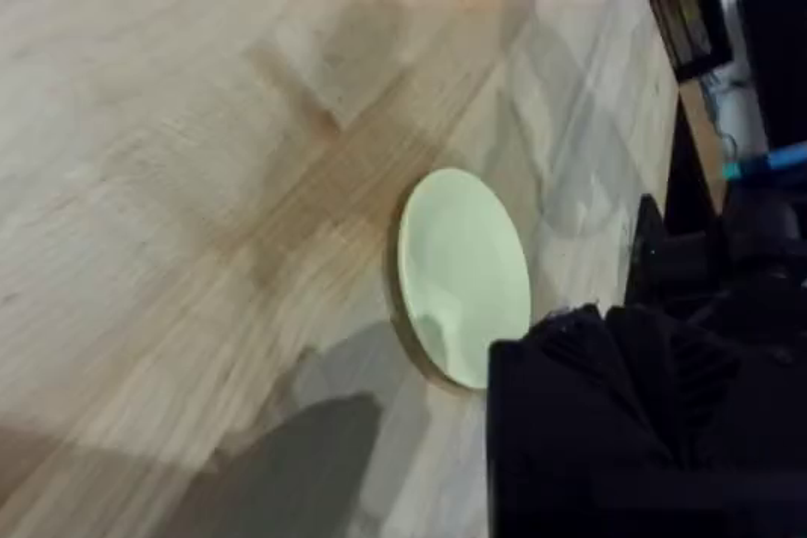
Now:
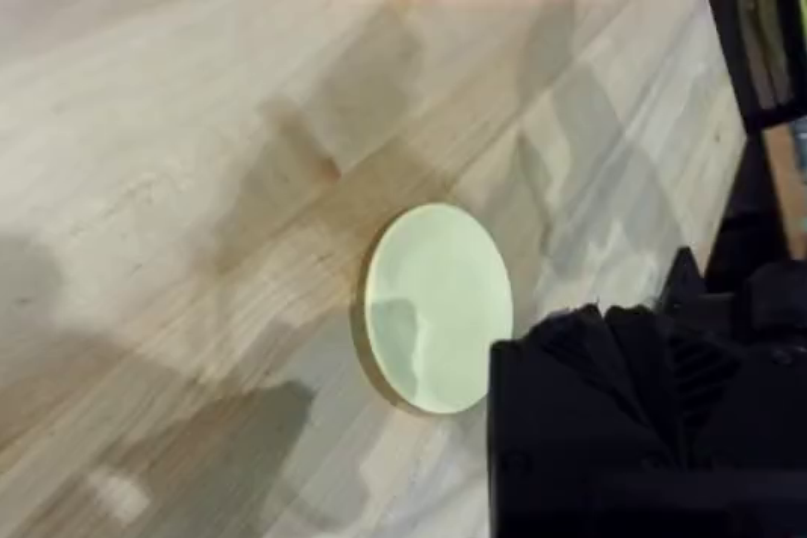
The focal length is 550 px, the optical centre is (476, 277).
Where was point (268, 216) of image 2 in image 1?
[275, 179]
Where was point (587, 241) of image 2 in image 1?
[570, 193]
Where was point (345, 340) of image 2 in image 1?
[372, 314]
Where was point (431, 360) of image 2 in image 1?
[456, 327]
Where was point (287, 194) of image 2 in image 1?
[291, 152]
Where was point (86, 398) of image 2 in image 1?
[108, 410]
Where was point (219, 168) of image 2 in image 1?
[216, 124]
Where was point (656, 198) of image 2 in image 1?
[619, 149]
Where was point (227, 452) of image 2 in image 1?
[273, 453]
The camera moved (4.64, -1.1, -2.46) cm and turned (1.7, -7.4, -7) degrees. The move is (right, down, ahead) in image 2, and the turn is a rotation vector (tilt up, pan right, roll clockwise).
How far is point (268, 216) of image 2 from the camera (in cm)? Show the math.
Same point in image 1: (275, 179)
Lens distortion: small
With the camera's turn undone = (275, 179) rotated by (-1.7, 7.4, 7) degrees = (365, 180)
Shift in x = 365 - 268 = 97 px
Pixels from centre = 365 - 476 = -111 px
Depth = (focal length * move right - pixels from centre * move ahead) / shift = (550 * 4.64 - (-111) * (-2.46)) / 97 = (2552 - 273.06) / 97 = 2278.94 / 97 = 23.5 cm
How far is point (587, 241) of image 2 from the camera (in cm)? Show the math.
Same point in image 1: (570, 193)
Lens distortion: small
With the camera's turn undone = (570, 193) rotated by (-1.7, 7.4, 7) degrees = (653, 224)
Shift in x = 653 - 587 = 66 px
Pixels from centre = 653 - 476 = 177 px
Depth = (focal length * move right - pixels from centre * move ahead) / shift = (550 * 4.64 - 177 * (-2.46)) / 66 = (2552 - (-435.42)) / 66 = 2987.42 / 66 = 45.3 cm
